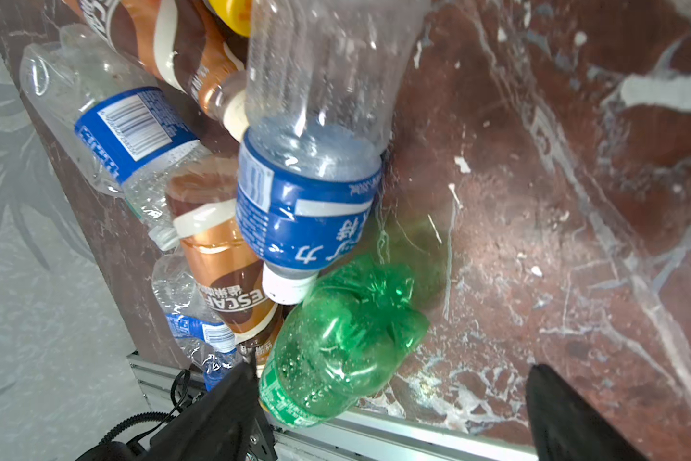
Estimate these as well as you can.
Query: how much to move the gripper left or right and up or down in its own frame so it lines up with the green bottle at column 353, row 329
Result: 0.014 m left and 0.025 m down
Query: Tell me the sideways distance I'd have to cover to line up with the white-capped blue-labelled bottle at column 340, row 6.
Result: 0.013 m left
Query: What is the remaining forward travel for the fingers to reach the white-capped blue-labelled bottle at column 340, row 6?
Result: ~0.050 m
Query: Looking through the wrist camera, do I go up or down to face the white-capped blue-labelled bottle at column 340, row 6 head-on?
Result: up
